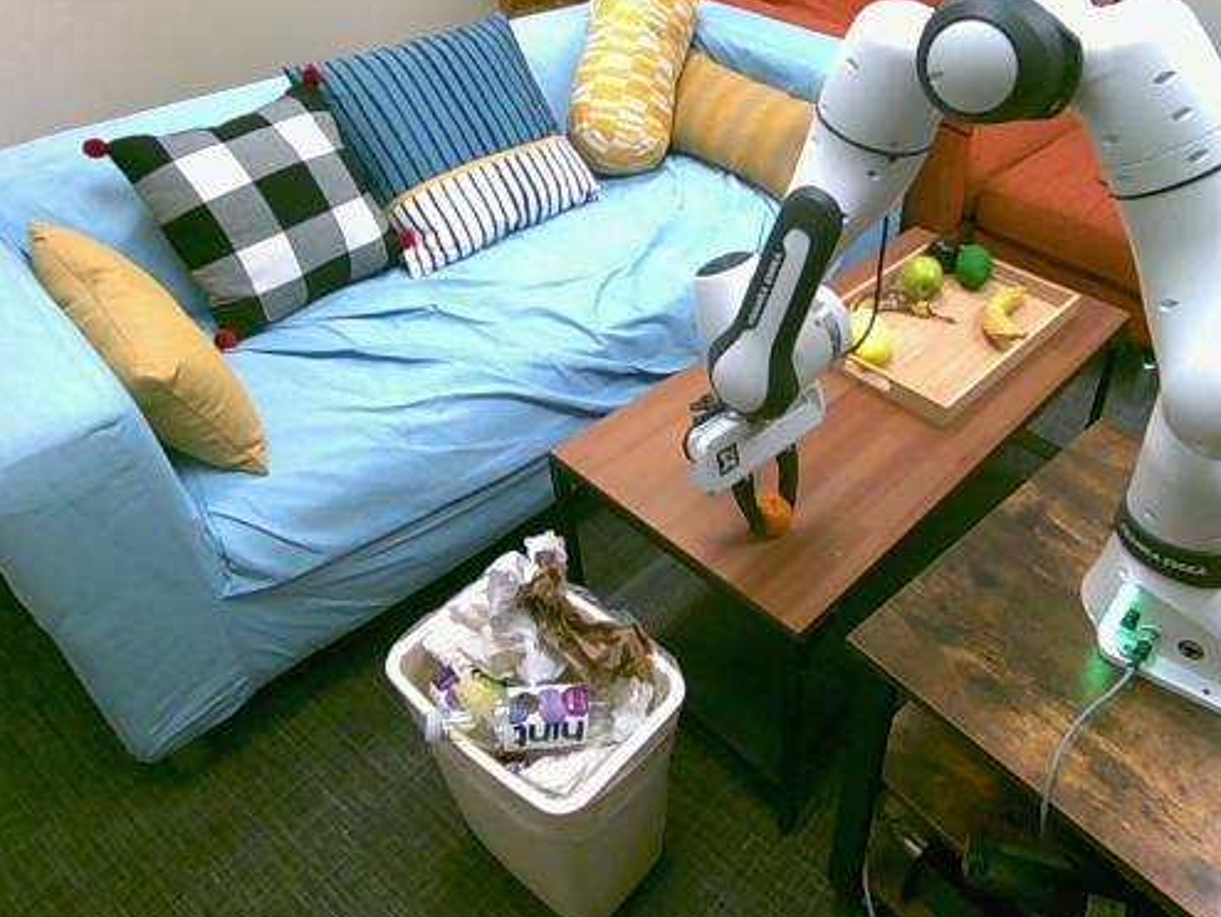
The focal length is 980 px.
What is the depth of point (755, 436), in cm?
114.7
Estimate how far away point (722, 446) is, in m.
1.116
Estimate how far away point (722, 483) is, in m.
1.123
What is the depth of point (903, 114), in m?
0.850
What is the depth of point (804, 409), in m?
1.194
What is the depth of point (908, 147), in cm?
87.1
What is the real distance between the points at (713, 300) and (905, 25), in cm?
36.6
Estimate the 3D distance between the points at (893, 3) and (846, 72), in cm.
6.9
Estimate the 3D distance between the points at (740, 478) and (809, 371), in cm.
22.2
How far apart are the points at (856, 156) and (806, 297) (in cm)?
13.7
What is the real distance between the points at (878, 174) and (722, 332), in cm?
27.7
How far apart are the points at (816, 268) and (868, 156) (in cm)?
11.0
